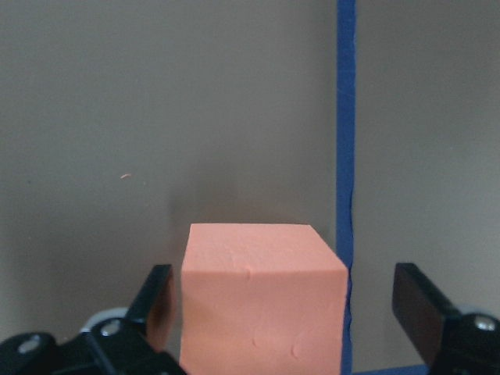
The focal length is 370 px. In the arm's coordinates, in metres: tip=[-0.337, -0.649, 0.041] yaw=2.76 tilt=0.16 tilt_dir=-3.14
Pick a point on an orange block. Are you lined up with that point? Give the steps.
Orange block: pixel (264, 285)
Where the gripper would land: (282, 274)
Error right in the image: about -0.012 m
Error up in the image: about 0.007 m (as if seen from straight overhead; perspective puts the point's pixel below the landing spot)
Image right, in the arm's axes = (cos(yaw), sin(yaw)) = (cos(2.76), sin(2.76)) = (-0.928, 0.372)
Image up, in the arm's axes = (-sin(yaw), cos(yaw)) = (-0.372, -0.928)
Move = error right * image right + error up * image up = -0.012 * (-0.928, 0.372) + 0.007 * (-0.372, -0.928) = (0.009, -0.011) m
New position = tip + move = (-0.337, -0.649) + (0.009, -0.011) = (-0.328, -0.660) m
Distance to move = sqrt(0.009^2 + (-0.011)^2) = 0.014 m
Lined up (within 0.02 m)? 0.014 < 0.02, so yes
